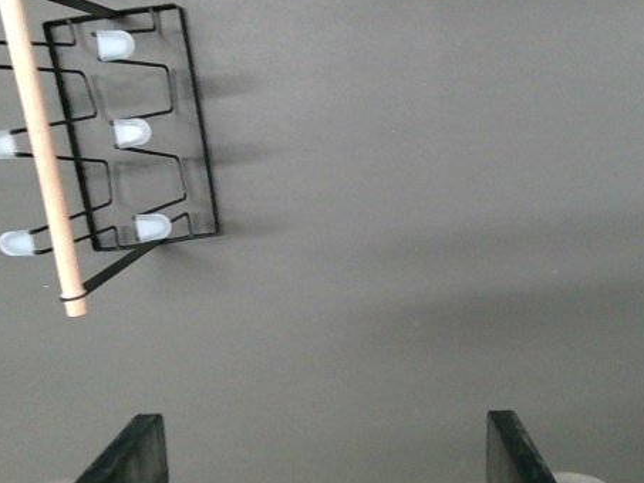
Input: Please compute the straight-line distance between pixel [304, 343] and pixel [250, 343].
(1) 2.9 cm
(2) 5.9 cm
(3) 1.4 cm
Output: 2
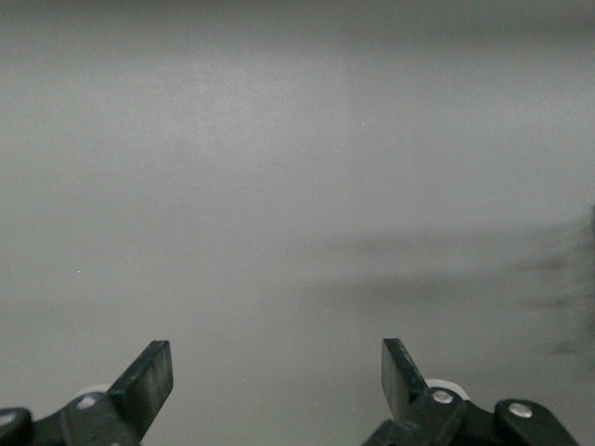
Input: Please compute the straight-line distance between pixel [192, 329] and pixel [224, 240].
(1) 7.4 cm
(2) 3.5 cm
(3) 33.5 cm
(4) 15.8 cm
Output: 4
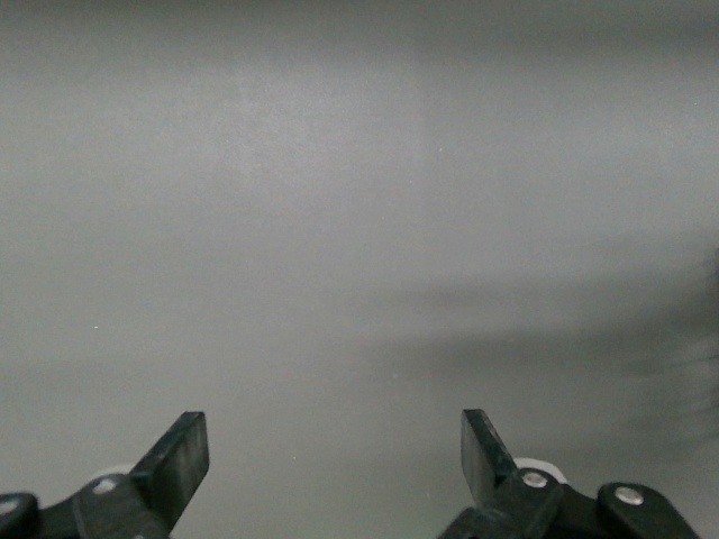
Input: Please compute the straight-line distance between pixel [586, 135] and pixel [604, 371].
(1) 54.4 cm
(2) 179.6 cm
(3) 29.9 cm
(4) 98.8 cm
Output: 3
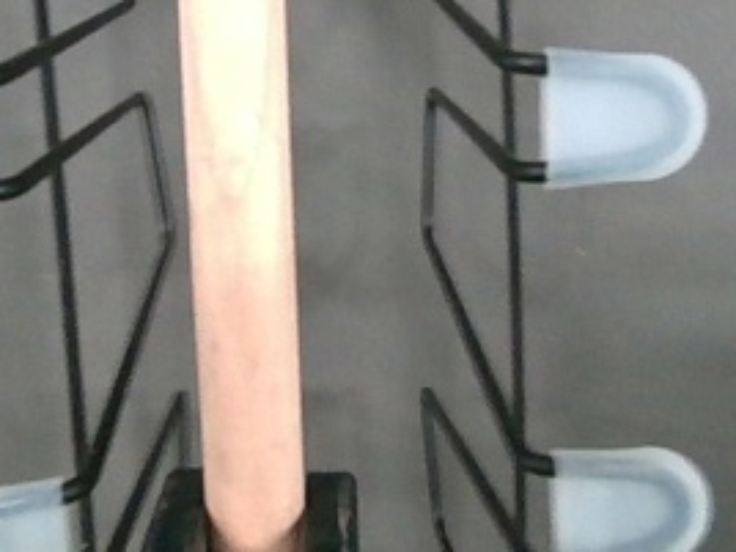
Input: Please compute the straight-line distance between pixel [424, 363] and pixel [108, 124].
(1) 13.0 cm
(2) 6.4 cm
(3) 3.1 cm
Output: 1
